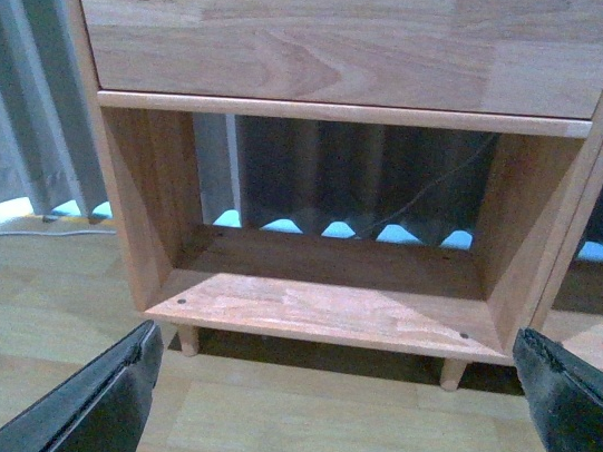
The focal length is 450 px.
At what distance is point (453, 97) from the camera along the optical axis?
1.492ft

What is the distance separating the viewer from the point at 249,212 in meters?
0.975

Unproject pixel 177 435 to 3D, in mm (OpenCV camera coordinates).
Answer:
(-186, 315, 646)

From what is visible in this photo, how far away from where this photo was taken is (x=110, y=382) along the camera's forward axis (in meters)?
0.077

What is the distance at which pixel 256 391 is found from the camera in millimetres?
723

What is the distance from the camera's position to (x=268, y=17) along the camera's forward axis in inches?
17.60

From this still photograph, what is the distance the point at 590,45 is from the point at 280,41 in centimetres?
29.2

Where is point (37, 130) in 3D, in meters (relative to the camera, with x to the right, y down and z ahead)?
(-0.621, -0.224, 1.041)

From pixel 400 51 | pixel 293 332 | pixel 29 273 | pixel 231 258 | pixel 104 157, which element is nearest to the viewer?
pixel 400 51

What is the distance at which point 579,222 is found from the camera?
50.2cm

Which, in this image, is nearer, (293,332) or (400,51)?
(400,51)

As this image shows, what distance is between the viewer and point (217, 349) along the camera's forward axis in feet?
2.625

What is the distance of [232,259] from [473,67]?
530 millimetres

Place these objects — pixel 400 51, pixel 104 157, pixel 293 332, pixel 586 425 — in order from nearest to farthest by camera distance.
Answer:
1. pixel 586 425
2. pixel 400 51
3. pixel 104 157
4. pixel 293 332

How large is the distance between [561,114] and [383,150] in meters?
0.446

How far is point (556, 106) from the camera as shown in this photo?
0.448m

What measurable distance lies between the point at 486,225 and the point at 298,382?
0.408 meters

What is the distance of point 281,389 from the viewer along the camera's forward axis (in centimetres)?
72.9

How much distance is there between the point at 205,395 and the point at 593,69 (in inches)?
26.40

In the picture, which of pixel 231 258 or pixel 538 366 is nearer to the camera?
pixel 538 366

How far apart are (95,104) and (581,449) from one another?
0.549 m

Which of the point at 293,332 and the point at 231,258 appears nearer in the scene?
the point at 293,332

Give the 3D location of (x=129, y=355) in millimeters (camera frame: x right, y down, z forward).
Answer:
(-33, 25, 84)
